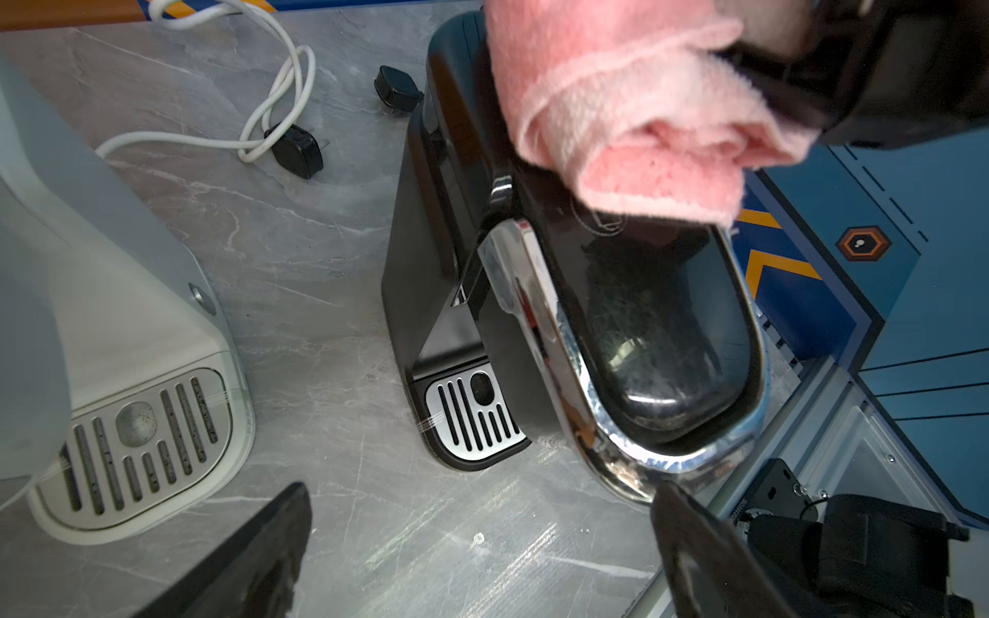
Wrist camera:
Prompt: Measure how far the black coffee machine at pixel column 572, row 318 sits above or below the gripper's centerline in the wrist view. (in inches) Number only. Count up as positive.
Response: 1.4

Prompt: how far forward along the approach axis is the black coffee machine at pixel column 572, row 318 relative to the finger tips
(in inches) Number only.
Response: 1.3

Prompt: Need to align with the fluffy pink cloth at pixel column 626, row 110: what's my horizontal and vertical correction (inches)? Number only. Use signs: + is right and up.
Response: 1.4, 3.5

